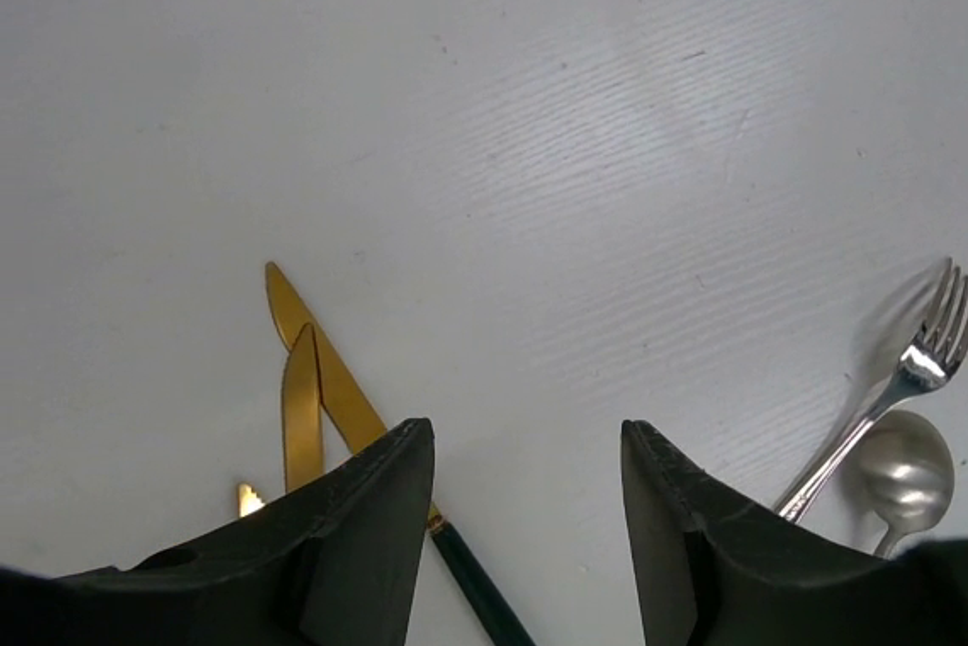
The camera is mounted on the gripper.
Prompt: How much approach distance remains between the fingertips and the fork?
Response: approx. 95 millimeters

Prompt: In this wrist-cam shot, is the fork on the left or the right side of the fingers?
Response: right

